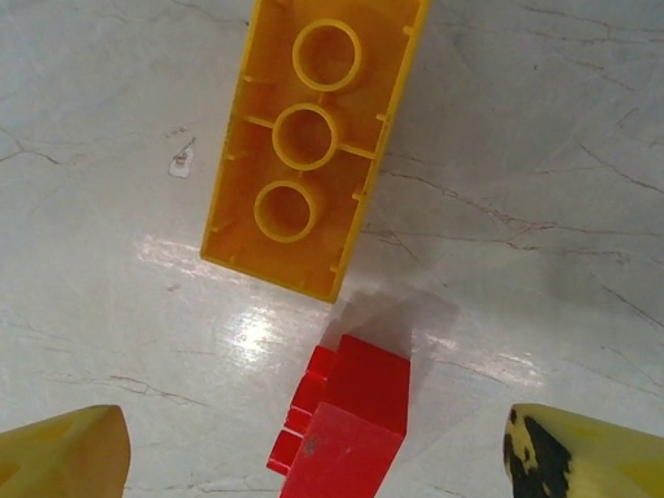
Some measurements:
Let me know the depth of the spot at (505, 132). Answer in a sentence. From the lens, the spot at (505, 132) is about 0.115 metres away.
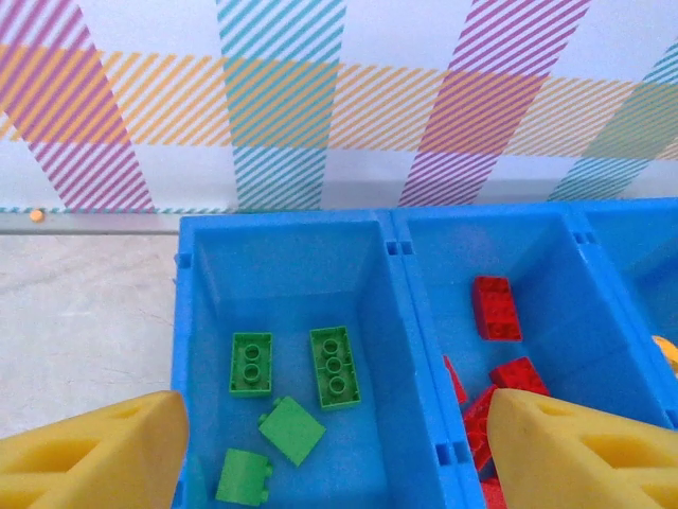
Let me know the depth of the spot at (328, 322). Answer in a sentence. From the lens, the spot at (328, 322) is about 0.377 metres away.
